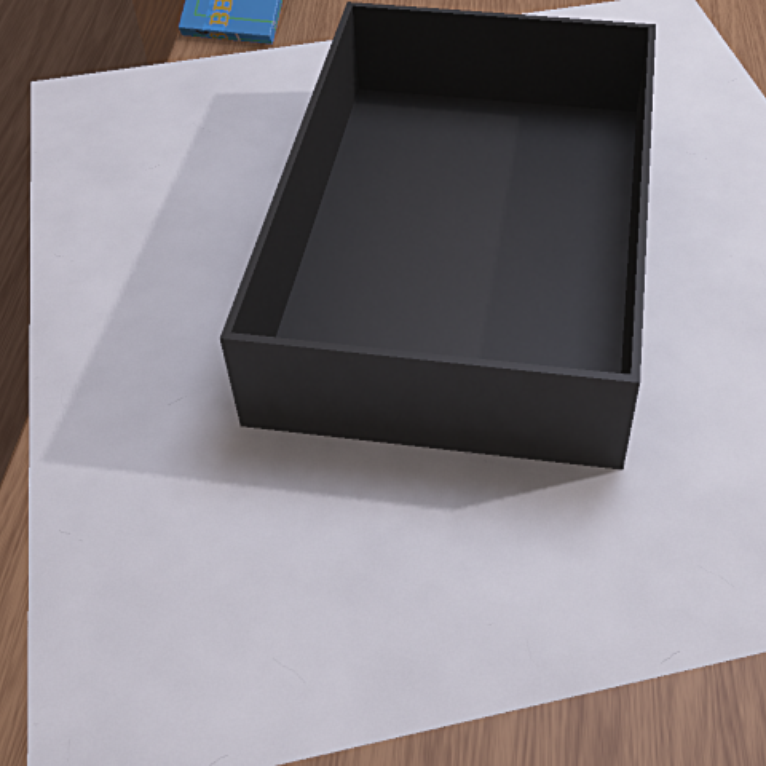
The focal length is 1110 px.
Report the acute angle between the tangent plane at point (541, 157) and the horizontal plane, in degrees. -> ~0°
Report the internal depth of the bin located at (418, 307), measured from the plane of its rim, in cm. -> ~5.4 centimeters
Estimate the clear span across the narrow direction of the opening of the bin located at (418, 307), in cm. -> ~16.3 centimeters
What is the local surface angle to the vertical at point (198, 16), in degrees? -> ~66°
